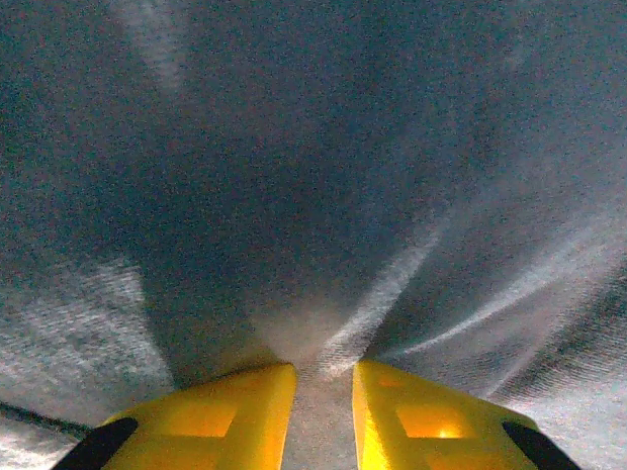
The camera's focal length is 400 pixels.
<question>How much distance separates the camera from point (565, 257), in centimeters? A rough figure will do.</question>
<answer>9</answer>
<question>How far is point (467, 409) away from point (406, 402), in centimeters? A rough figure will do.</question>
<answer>1</answer>
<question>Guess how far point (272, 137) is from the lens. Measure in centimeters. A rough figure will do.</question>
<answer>7</answer>
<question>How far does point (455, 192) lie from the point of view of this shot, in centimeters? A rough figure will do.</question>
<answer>8</answer>
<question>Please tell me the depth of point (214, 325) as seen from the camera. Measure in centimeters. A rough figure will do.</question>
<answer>9</answer>
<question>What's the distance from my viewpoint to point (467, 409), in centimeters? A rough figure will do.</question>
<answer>7</answer>
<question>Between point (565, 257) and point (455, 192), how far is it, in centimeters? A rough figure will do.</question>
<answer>3</answer>
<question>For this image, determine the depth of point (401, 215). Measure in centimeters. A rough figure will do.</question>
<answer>8</answer>
